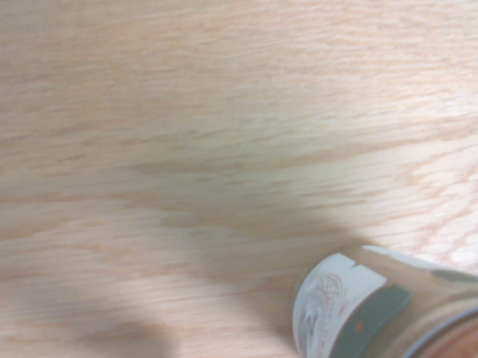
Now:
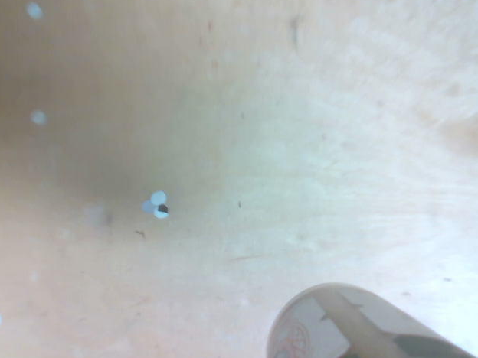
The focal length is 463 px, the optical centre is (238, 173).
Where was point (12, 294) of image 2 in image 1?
out of view
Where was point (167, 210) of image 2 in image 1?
out of view
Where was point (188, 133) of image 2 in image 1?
out of view
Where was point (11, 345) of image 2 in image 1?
out of view
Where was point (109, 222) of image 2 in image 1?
out of view
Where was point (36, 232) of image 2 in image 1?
out of view
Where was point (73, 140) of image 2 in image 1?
out of view
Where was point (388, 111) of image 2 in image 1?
out of view
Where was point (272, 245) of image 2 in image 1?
out of view
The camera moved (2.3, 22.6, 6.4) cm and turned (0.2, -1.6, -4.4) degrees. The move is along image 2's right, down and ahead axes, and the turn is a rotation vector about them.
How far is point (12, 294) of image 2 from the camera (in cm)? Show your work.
Match in image 1: out of view, so can't triangulate
Depth by eye: about 27.6 cm
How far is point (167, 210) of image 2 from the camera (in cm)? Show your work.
Match in image 1: out of view, so can't triangulate
Depth by eye: about 28.0 cm
